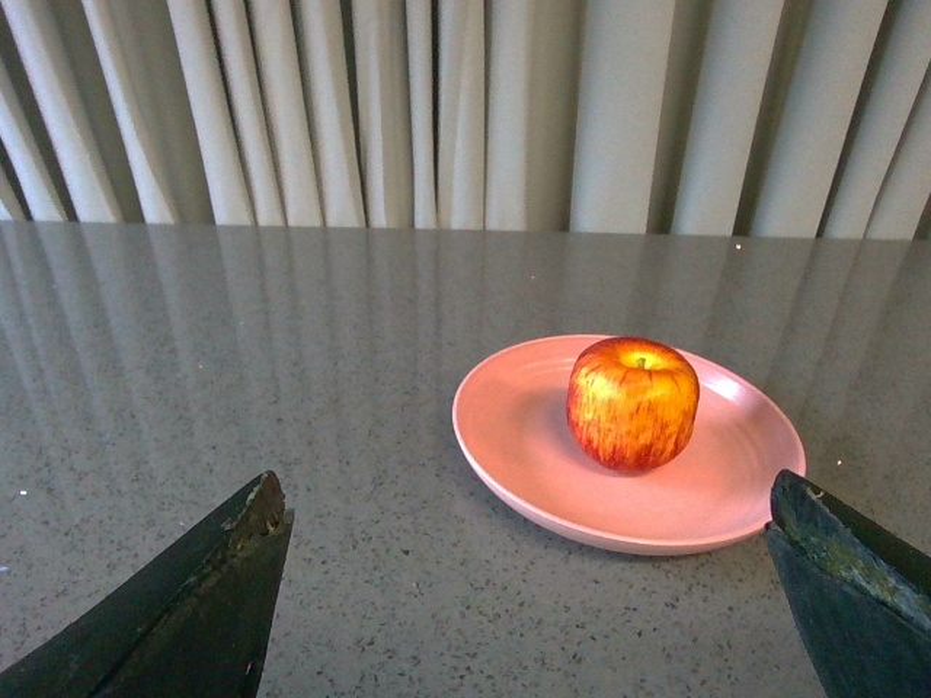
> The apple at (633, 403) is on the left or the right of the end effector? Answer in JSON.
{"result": "right"}
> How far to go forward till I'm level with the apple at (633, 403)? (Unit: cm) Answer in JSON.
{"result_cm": 16.2}
